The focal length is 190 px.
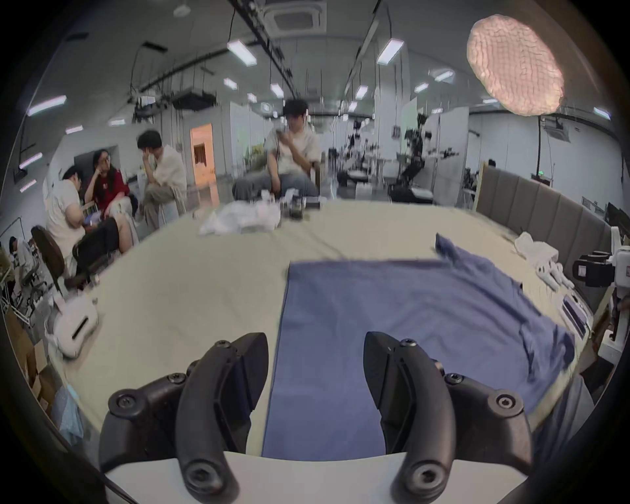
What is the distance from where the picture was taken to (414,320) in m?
0.31

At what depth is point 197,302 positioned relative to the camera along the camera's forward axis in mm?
356

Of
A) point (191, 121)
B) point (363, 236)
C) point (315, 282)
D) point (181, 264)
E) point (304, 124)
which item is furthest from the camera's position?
point (191, 121)

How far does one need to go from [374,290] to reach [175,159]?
6.838ft

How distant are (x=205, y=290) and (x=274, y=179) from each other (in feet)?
3.71

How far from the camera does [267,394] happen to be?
0.672 ft

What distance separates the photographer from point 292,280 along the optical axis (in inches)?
16.69

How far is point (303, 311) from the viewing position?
0.34 meters

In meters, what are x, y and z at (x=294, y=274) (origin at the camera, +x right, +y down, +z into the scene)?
(-0.050, 0.054, 0.443)

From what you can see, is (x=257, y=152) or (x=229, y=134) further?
(x=257, y=152)

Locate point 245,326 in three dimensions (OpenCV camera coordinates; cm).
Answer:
(-12.9, 13.6, 31.0)

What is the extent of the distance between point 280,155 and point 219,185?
467.4cm

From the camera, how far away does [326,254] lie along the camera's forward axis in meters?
0.53

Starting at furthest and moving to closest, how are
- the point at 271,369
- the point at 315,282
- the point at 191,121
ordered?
the point at 191,121
the point at 315,282
the point at 271,369

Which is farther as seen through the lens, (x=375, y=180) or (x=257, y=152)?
(x=257, y=152)

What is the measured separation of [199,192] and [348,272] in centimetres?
567.2

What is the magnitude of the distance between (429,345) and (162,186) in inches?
83.72

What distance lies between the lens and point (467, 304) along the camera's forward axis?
0.33 metres

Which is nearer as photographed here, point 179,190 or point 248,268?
point 248,268

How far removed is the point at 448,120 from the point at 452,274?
3463 mm

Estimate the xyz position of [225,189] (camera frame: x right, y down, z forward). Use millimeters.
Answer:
(-2399, -1685, 4402)

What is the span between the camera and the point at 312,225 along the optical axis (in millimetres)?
722

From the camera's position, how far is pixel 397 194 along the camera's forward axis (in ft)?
8.23
